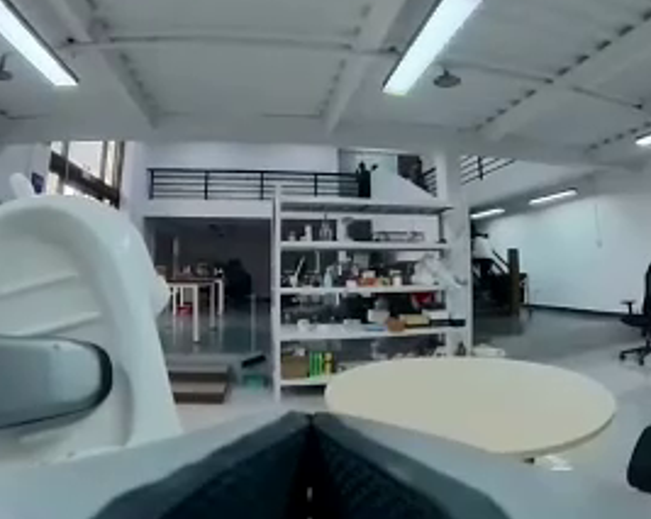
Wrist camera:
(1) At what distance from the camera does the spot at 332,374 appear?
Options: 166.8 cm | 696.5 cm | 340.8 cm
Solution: 340.8 cm
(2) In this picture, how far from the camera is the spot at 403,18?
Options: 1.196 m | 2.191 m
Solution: 2.191 m
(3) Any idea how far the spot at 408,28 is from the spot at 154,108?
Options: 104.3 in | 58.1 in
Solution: 104.3 in
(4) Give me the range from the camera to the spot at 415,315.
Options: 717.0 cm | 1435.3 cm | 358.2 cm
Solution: 358.2 cm
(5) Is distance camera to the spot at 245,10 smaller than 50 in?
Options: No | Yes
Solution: No
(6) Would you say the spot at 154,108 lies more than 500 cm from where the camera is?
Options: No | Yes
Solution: No
